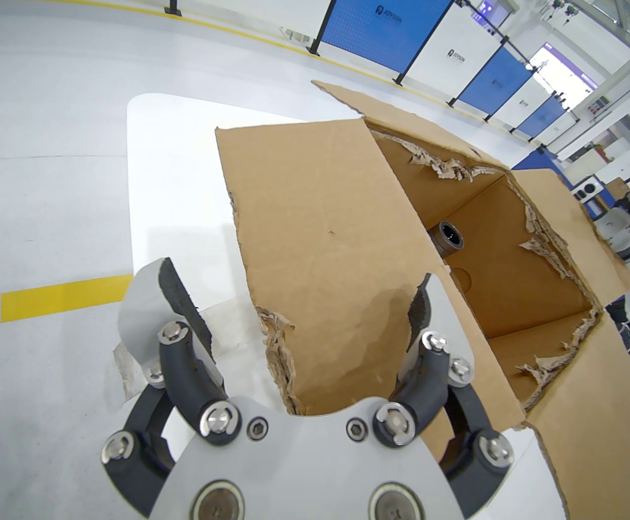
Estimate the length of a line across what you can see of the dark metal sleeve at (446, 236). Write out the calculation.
True size ~ 4.8 cm
Edge pixels: (438, 223), (455, 252)
Apparent size = sqrt((455 - 438)**2 + (252 - 223)**2) = 34 px
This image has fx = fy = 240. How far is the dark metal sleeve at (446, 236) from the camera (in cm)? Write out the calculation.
Distance = focal length * true size / apparent size = 240 * 4.8 / 34 = 33.9 cm
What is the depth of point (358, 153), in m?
0.168
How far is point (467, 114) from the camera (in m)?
4.031
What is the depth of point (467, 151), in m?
0.289
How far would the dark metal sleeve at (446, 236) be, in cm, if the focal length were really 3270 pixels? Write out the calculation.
Distance = focal length * true size / apparent size = 3270 * 4.8 / 34 = 461.6 cm
